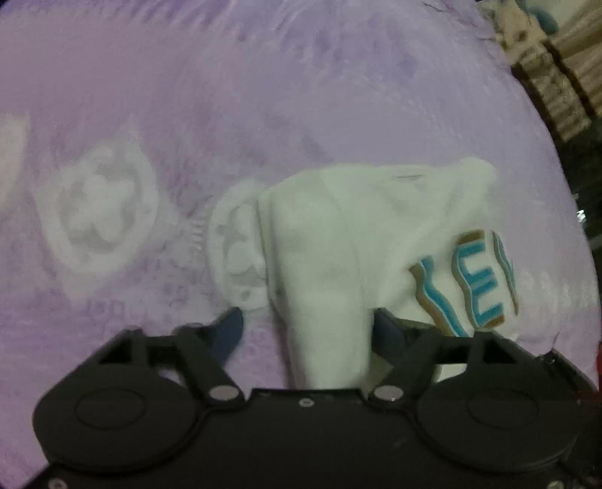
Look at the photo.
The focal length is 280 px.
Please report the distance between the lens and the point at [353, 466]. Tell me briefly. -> The point at [353, 466] sits 43 millimeters from the camera.
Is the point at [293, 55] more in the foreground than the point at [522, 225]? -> yes
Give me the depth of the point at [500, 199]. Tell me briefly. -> The depth of the point at [500, 199] is 293 millimeters.
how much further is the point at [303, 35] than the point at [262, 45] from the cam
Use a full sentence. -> The point at [303, 35] is more remote from the camera than the point at [262, 45] by 40 millimeters.
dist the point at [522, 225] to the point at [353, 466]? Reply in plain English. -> Straight-line distance, the point at [522, 225] to the point at [353, 466]: 404 millimeters.
